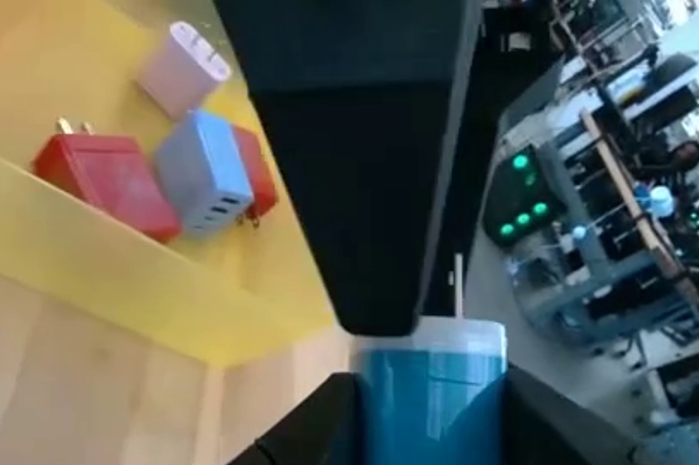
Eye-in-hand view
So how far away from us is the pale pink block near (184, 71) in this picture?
Depth: 34.6 centimeters.
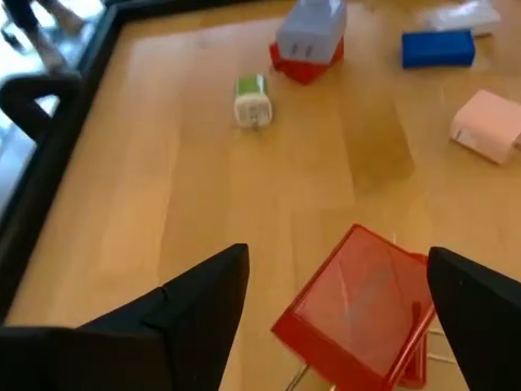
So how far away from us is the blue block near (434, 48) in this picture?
Depth: 31.2 centimeters.
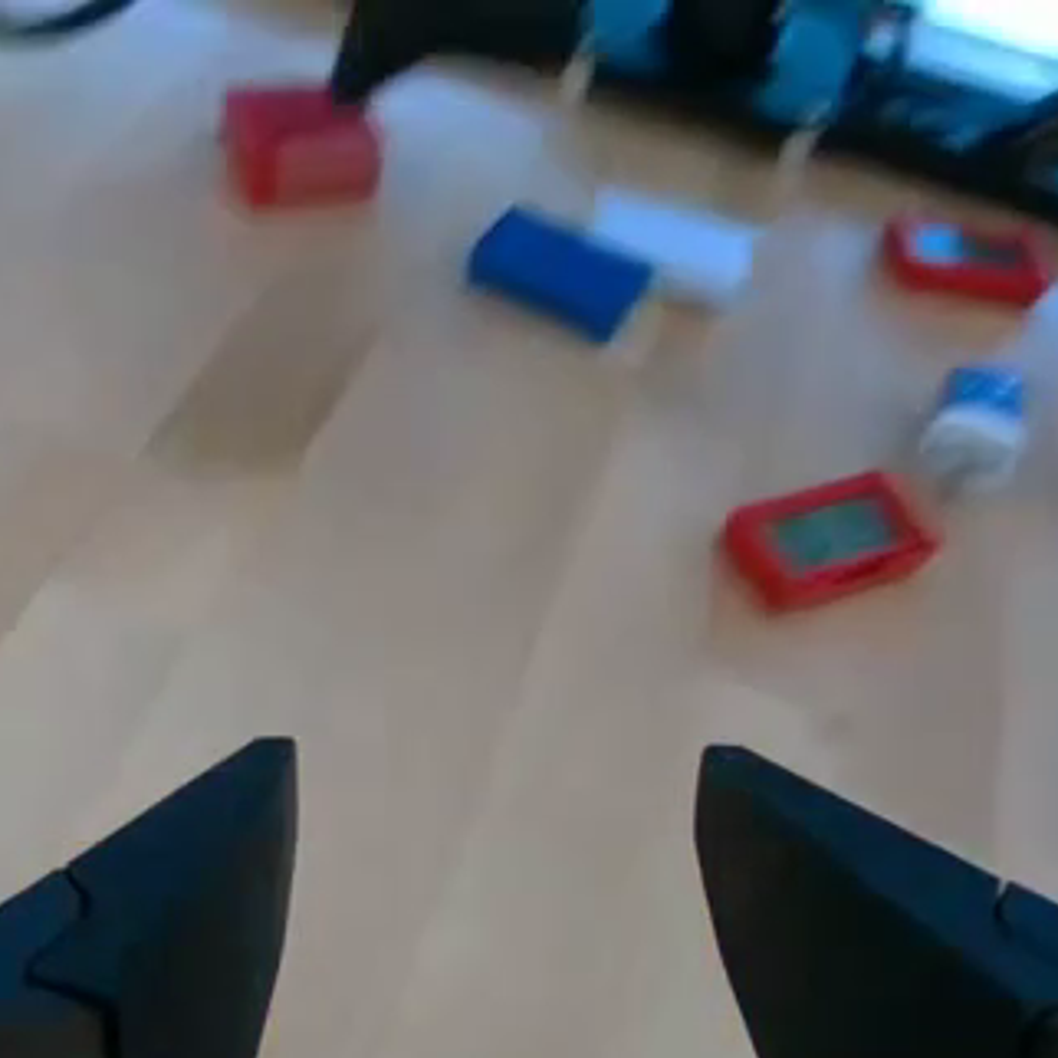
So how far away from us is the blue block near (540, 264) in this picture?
Depth: 40.3 centimeters.
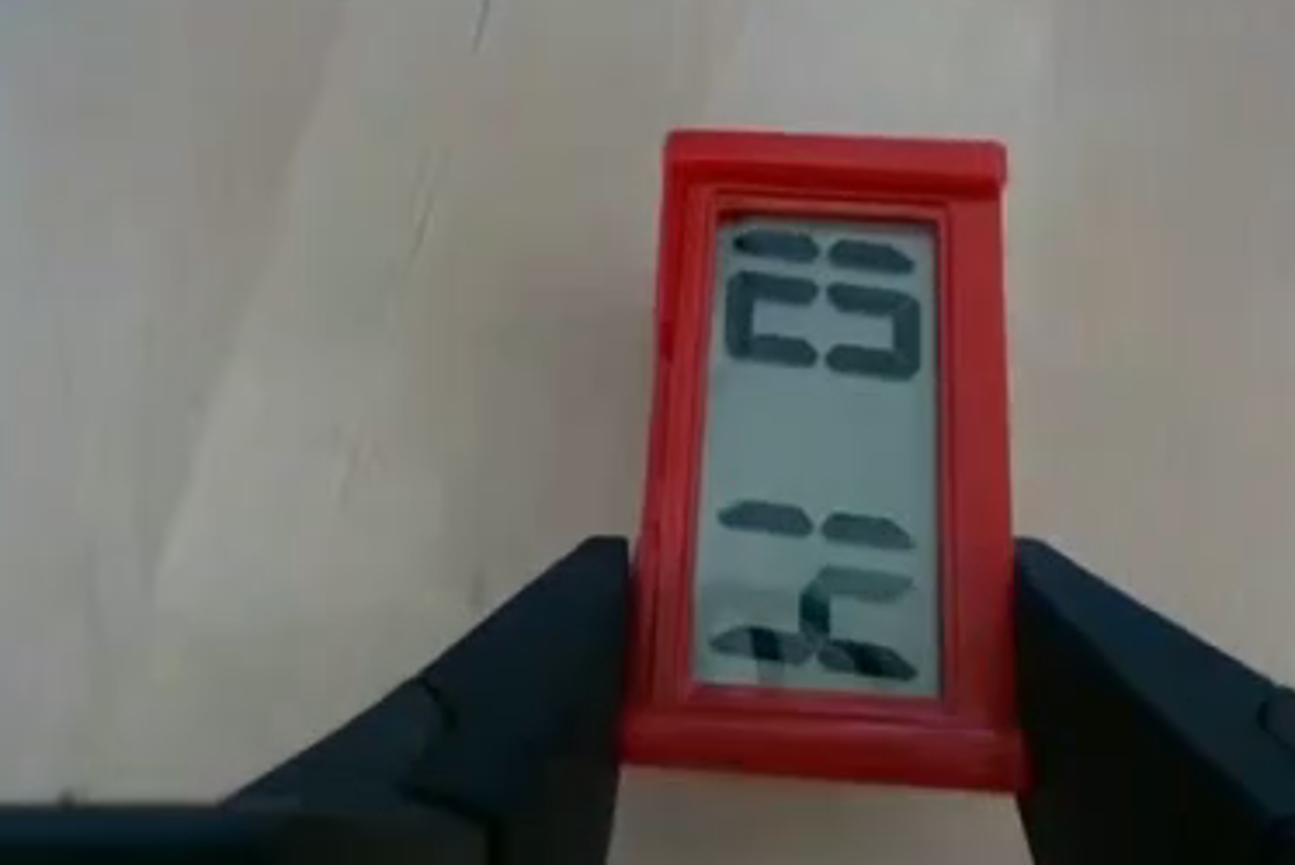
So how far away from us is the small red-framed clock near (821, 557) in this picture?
Depth: 9.7 centimeters.
